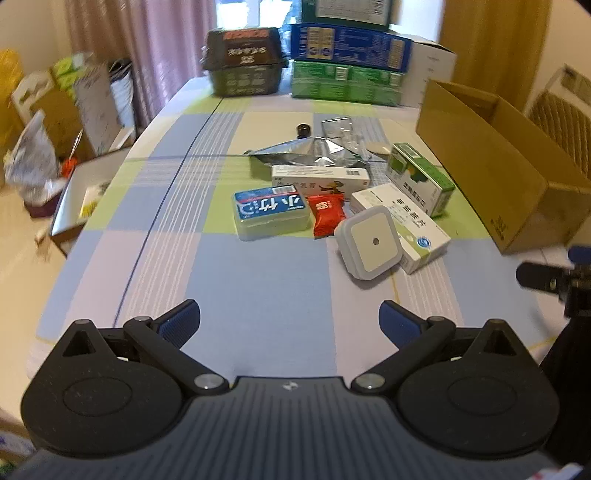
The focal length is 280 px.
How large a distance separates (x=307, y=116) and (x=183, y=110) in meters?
0.282

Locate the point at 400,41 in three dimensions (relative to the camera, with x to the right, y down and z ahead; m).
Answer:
(0.248, -0.436, 0.467)

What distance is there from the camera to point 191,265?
0.288m

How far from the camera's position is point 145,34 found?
3.583ft

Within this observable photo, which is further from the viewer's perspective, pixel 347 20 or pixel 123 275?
pixel 347 20

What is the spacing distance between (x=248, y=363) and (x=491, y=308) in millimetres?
278

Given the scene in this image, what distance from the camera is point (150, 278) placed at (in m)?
0.273

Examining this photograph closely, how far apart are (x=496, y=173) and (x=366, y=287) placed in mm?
253

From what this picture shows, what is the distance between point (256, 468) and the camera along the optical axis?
3.5 centimetres

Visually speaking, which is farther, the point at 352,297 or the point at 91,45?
the point at 91,45

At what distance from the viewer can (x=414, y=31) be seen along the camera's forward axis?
71.1 cm

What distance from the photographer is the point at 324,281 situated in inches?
11.04

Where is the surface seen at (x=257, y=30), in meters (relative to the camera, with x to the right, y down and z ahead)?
(-0.072, -0.448, 0.477)

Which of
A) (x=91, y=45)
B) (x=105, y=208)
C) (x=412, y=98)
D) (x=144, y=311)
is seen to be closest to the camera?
(x=144, y=311)

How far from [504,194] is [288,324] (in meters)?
0.326

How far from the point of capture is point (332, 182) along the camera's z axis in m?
0.342

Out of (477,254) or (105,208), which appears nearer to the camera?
(477,254)

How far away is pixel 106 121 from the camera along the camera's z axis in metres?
1.025

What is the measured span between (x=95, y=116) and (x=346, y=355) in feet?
4.249

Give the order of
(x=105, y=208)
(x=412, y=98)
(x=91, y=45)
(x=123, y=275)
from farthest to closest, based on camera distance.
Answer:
(x=91, y=45), (x=412, y=98), (x=105, y=208), (x=123, y=275)

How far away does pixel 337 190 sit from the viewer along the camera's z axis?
0.352m

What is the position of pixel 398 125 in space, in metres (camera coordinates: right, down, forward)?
(0.235, -0.239, 0.532)

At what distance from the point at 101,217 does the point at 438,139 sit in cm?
57.9
